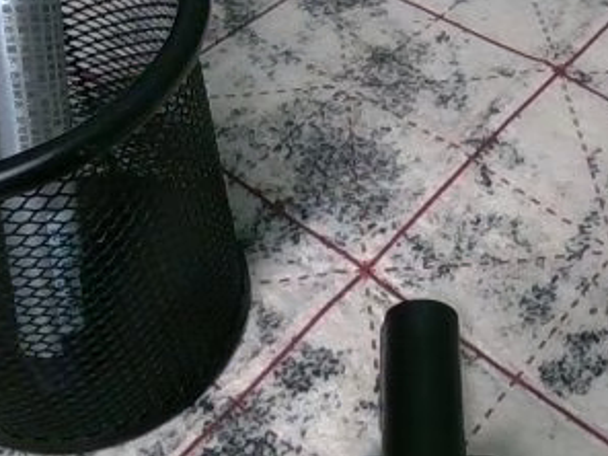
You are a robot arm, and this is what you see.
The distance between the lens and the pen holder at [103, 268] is 0.154 m.
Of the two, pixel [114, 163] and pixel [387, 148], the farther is pixel [387, 148].
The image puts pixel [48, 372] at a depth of 0.169 m.
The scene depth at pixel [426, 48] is 0.272 m.
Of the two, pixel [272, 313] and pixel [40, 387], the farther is pixel [272, 313].
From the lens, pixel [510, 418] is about 0.193 m away.
